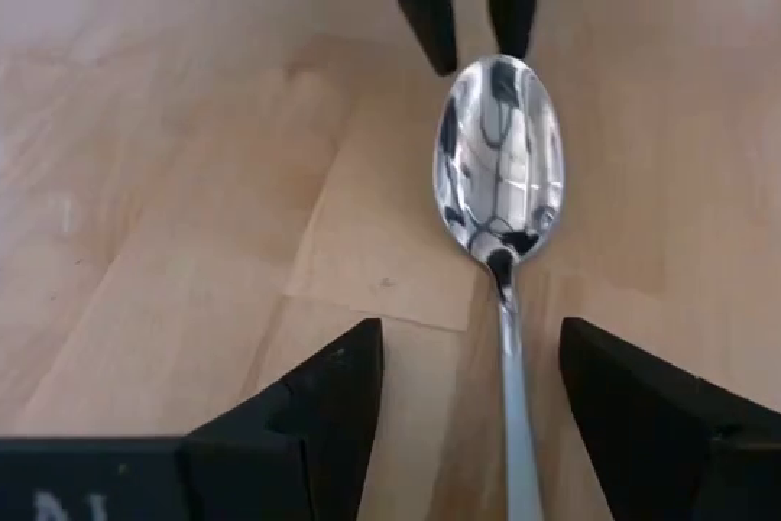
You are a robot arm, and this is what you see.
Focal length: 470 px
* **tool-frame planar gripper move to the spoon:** 0.7 cm to the right, 3.8 cm up.
